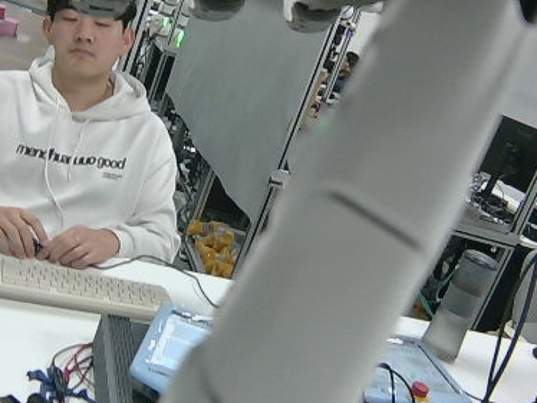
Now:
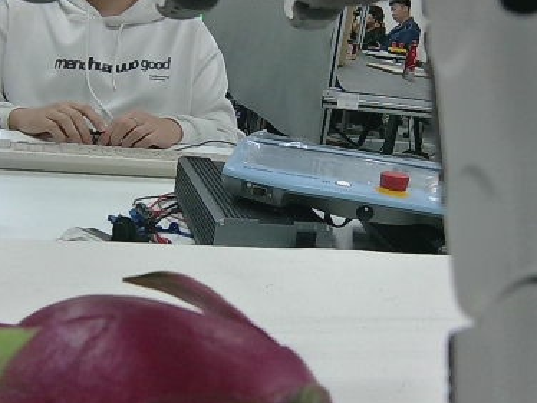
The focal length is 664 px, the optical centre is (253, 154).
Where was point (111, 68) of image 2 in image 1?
[69, 159]
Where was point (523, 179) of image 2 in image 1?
out of view
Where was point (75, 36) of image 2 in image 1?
[41, 126]
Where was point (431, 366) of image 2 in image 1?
out of view
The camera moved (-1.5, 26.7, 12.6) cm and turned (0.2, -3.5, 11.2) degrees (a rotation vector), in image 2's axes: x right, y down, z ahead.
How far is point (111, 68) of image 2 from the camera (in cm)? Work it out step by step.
Same point in image 1: (69, 159)
Lens distortion: small
Without the rotation = (69, 159) rotated by (-0.2, 3.5, -11.2) degrees = (116, 192)
Shift in y = 192 - 68 = 124 px
Pixels from centre = 192 - 154 = 38 px
Depth = (focal length * move down - pixels from centre * move ahead) / shift = (664 * 26.7 - 38 * 12.6) / 124 = (17728.8 - 478.8) / 124 = 17250 / 124 = 139.1 cm
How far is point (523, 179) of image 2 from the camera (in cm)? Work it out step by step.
Same point in image 1: out of view, so can't triangulate
Estimated depth ~ 7.2 cm
